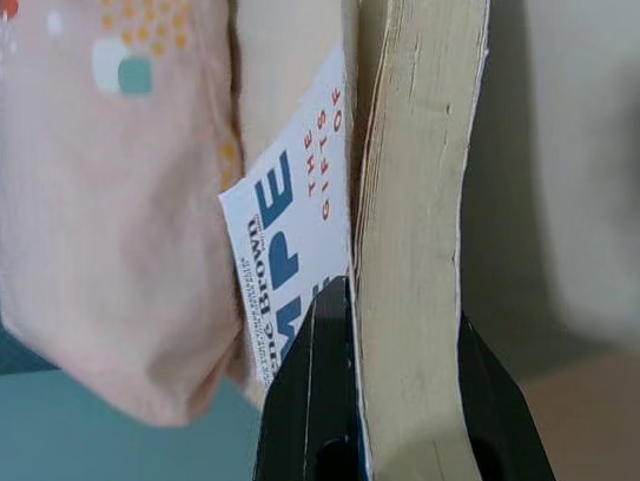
Of the spot at (77, 40) and the spot at (390, 252), the one nearer the lens is the spot at (390, 252).
The distance between the camera and the spot at (190, 243) comes out to three hundred twenty-four millimetres.
The picture puts the spot at (21, 51) at a depth of three hundred twelve millimetres.
The 3D distance between the spot at (77, 40) and the spot at (21, 51) comes to thirty-nine millimetres.
